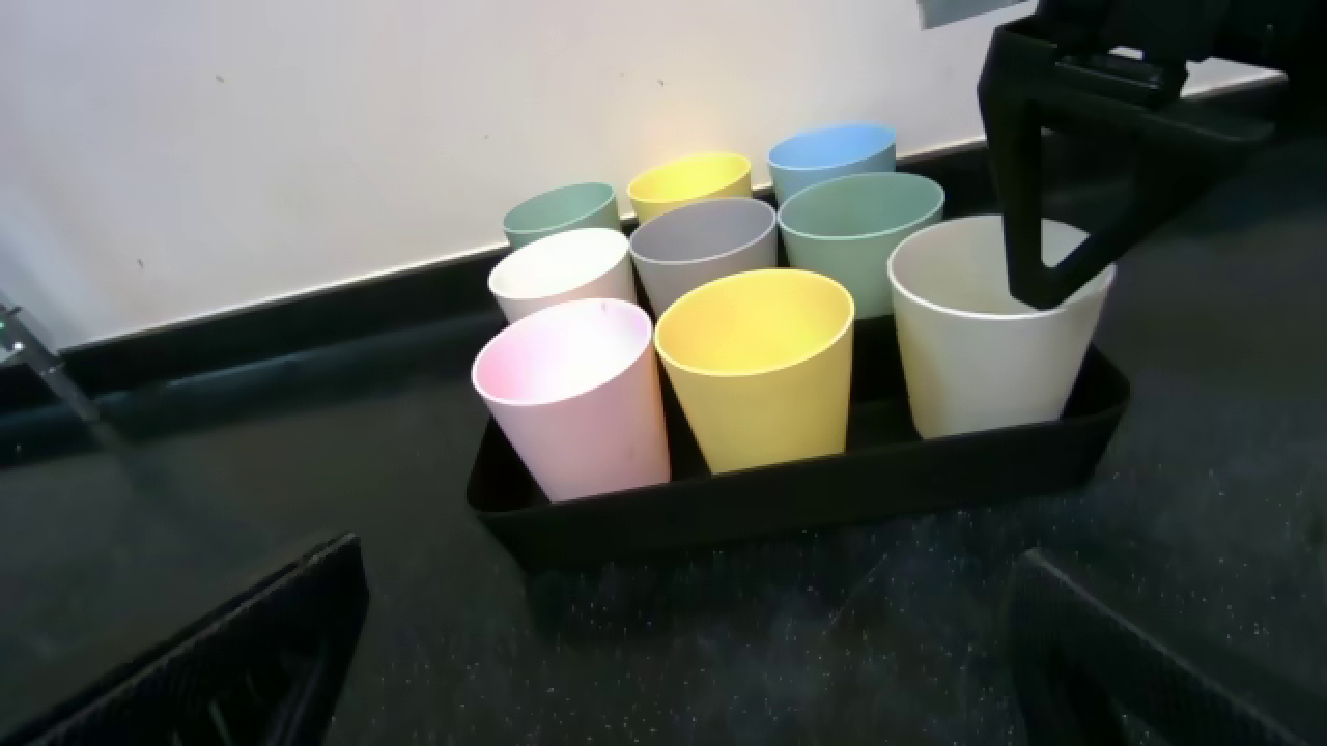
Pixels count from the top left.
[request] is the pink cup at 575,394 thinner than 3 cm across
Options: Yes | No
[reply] No
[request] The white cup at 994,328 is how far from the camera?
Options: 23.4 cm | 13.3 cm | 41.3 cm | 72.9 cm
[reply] 23.4 cm
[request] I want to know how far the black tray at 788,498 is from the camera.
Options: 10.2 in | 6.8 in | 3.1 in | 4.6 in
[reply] 10.2 in
